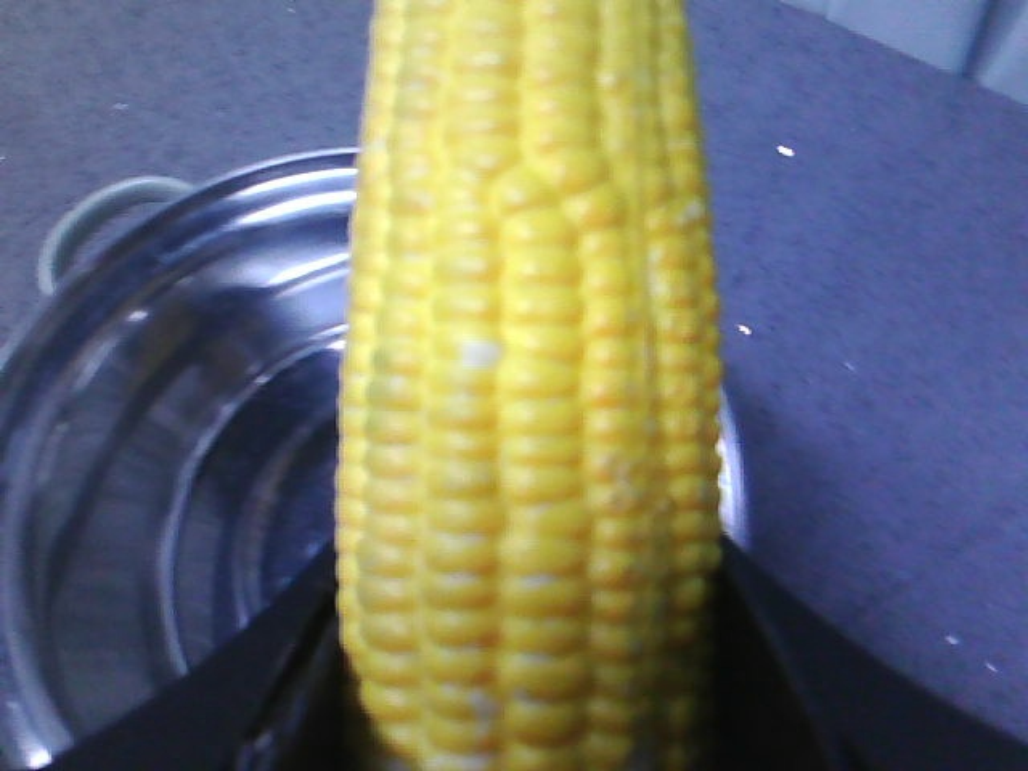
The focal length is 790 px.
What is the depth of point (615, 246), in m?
0.08
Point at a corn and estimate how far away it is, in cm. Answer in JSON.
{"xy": [526, 542], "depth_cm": 7.2}
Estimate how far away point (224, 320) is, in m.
0.30
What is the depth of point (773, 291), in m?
0.40
